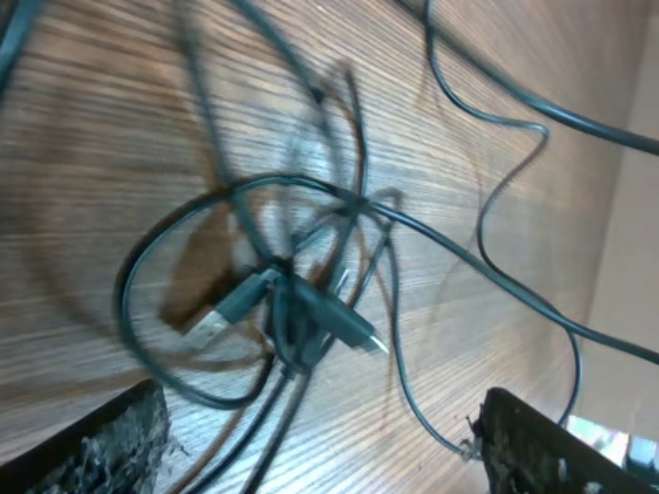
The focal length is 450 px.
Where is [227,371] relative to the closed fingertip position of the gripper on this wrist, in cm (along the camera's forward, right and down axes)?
(6.1, -3.5, 1.0)

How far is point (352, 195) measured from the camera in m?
0.195

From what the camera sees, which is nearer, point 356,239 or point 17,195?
point 17,195

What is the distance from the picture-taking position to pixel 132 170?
0.117 m

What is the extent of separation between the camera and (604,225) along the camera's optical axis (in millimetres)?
814

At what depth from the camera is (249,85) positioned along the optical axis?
0.465 feet

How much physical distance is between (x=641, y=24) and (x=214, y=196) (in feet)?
2.973

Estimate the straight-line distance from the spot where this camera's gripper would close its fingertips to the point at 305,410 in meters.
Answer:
0.109

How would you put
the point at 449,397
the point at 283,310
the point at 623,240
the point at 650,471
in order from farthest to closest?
the point at 650,471 → the point at 623,240 → the point at 449,397 → the point at 283,310

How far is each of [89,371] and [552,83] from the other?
428 mm

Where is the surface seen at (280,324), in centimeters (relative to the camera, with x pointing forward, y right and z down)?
(17.3, -1.9, 3.0)

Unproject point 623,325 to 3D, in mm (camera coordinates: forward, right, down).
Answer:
(860, 575, 154)

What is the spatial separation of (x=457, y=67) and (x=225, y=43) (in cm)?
16.3

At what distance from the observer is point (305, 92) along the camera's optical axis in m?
0.162

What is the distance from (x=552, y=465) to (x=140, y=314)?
10.7 centimetres

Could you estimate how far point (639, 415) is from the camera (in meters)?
0.849

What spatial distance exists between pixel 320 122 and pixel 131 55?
7.5 cm

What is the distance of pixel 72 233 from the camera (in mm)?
109

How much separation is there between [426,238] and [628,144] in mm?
782

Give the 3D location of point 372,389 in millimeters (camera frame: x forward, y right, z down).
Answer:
(241, 23, 77)

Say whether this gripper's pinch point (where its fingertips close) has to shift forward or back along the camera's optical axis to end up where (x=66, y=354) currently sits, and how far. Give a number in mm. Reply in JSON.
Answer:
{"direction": "forward", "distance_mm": 17}

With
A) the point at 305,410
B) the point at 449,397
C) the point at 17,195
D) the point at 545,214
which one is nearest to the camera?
the point at 17,195

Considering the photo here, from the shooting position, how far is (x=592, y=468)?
6.2 cm

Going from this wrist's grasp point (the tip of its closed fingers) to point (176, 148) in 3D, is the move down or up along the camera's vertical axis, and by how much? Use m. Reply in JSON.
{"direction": "up", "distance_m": 0.062}

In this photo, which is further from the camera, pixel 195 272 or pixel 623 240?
pixel 623 240

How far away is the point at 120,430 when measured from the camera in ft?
0.260

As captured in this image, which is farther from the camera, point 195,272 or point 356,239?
point 356,239
